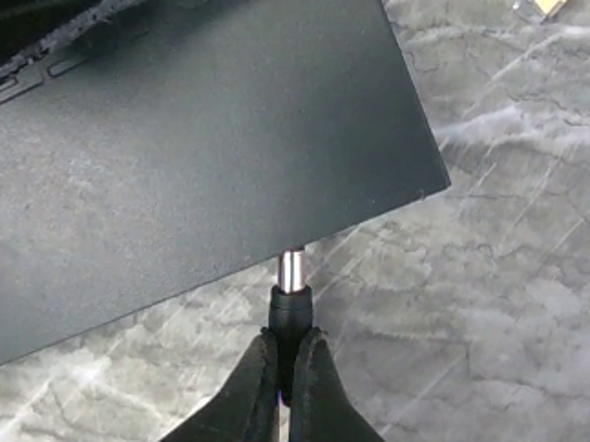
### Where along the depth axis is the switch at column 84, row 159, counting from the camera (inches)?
5 inches

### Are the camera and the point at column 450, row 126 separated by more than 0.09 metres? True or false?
true

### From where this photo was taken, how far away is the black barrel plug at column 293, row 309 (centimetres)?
14 centimetres

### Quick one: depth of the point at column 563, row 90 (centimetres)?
14 centimetres

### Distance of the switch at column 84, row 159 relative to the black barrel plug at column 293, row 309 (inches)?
2 inches

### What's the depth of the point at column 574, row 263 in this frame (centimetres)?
15 centimetres

